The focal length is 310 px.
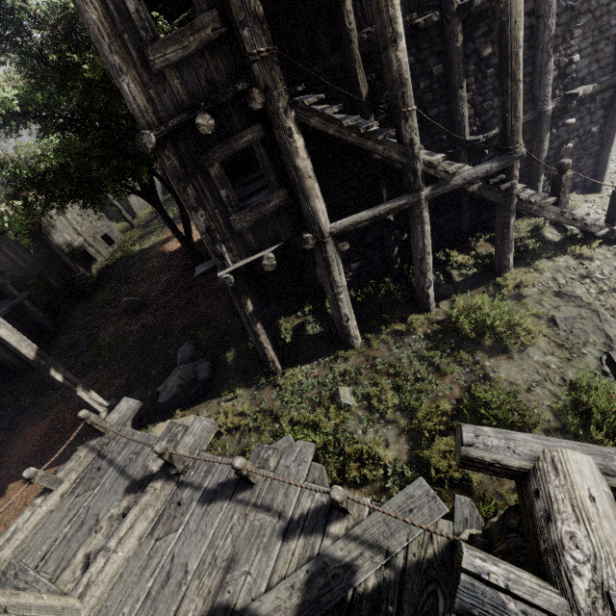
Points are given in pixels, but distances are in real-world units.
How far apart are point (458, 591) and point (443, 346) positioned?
22.7 feet

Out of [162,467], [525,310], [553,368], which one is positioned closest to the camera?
[162,467]

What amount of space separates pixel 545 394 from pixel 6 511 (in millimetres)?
14097

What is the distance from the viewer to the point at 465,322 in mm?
7301

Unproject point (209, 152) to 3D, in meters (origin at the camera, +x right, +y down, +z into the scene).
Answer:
(-1.81, -2.85, 5.66)

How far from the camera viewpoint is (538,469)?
1797 mm

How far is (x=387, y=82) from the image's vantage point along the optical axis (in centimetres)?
576

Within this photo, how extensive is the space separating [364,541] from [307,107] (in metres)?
6.84

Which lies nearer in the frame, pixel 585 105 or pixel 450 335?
pixel 450 335

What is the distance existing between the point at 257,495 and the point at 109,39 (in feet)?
23.8

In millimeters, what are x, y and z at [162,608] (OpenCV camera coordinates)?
(-1865, 3847, 3939)

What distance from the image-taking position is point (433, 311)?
342 inches

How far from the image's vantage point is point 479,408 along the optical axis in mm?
6105

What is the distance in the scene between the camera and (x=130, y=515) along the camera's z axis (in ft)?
16.1

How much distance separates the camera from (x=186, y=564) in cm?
425

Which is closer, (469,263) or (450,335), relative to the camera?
(450,335)

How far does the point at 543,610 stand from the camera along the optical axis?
1.33 metres

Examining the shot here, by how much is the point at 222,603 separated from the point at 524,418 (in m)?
5.86

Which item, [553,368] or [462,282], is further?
[462,282]

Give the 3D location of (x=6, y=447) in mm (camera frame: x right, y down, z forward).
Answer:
(-10524, 4851, 10742)

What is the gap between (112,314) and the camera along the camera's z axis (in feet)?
50.5

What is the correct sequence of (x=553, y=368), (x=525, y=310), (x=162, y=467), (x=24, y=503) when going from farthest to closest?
1. (x=24, y=503)
2. (x=525, y=310)
3. (x=553, y=368)
4. (x=162, y=467)

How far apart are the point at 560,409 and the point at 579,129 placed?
8.66 meters
